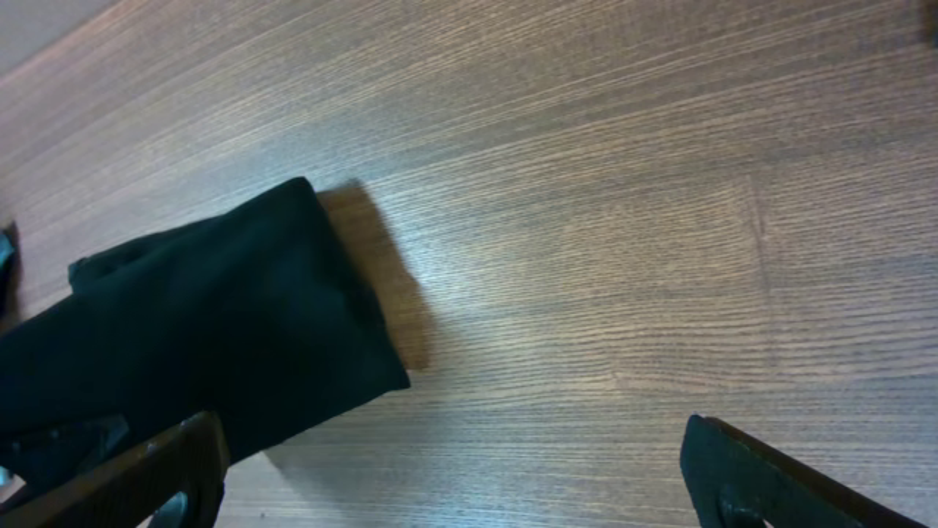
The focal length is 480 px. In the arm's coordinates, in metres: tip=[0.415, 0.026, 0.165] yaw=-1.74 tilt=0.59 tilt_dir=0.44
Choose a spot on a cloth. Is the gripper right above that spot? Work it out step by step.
Cloth: pixel (220, 320)
Going straight down, the gripper lands at: (582, 339)
Gap right in the picture ≈ -0.199 m
Gap up in the picture ≈ 0.009 m
Picture right, in the arm's axes = (cos(yaw), sin(yaw)) = (cos(-1.74), sin(-1.74)) = (-0.168, -0.986)
Picture up, in the arm's axes = (-sin(yaw), cos(yaw)) = (0.986, -0.168)
Move = gap right · picture right + gap up · picture up = -0.199 · (-0.168, -0.986) + 0.009 · (0.986, -0.168) = (0.042, 0.195) m
Target = tip + move = (0.415, 0.026) + (0.042, 0.195) = (0.457, 0.221) m
Distance to move = √(0.042² + 0.195²) = 0.199 m
Lined up (within 0.02 m)? 0.199 ≥ 0.02, so no
